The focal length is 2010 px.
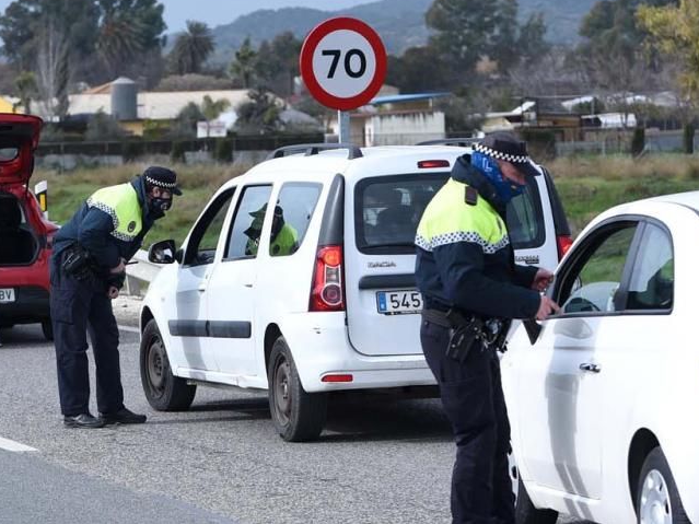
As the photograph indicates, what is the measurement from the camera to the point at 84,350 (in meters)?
12.6

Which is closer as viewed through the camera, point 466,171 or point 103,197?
point 466,171

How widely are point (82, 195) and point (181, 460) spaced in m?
50.7

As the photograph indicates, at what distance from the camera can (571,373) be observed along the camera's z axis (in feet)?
26.2

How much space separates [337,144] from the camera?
1283 cm

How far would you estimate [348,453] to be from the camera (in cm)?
1133

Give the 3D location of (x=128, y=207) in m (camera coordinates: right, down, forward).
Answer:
(-1.37, -0.34, 12.42)

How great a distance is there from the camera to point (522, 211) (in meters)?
11.7

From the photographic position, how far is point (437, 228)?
812cm

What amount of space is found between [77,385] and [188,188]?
49.1 metres

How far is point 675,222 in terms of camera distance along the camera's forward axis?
7629 mm

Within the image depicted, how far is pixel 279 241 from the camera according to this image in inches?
469

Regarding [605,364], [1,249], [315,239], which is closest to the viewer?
[605,364]

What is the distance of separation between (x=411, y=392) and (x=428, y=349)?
11.5 ft

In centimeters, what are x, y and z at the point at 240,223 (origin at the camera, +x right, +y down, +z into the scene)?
(-68, -24, 1253)

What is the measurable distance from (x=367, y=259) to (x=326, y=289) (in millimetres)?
283

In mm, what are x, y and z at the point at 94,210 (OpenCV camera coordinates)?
(-1574, -318, 12371)

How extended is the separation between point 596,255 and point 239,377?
4.07 meters

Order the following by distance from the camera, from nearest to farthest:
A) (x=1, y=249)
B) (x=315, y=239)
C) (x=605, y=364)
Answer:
1. (x=605, y=364)
2. (x=315, y=239)
3. (x=1, y=249)

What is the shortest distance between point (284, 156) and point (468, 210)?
192 inches

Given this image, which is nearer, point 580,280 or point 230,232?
point 580,280

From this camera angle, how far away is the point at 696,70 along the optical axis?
171 feet

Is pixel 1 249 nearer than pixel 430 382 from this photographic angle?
No
